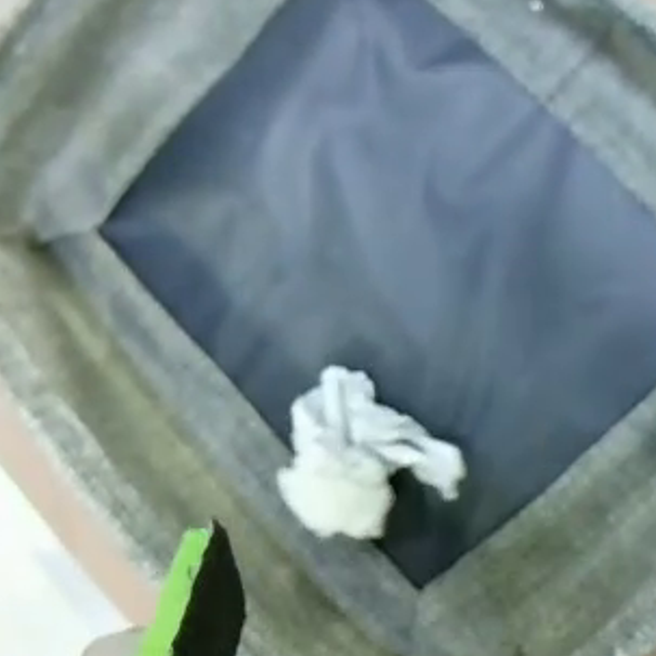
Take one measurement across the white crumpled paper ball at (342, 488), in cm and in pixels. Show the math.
Real span ≈ 5.5 cm
Edges: (309, 530), (403, 413)
Apparent span = √((403 − 309)² + (530 − 413)²) = 150 px
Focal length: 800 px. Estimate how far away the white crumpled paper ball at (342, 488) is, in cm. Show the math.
Depth = focal length × real span ÷ apparent span = 800 × 5.5 ÷ 150 = 29.3 cm
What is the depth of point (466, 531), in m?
0.291
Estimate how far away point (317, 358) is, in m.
0.301
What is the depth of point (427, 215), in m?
0.288
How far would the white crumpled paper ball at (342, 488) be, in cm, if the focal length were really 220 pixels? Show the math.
Depth = focal length × real span ÷ apparent span = 220 × 5.5 ÷ 150 = 8.1 cm
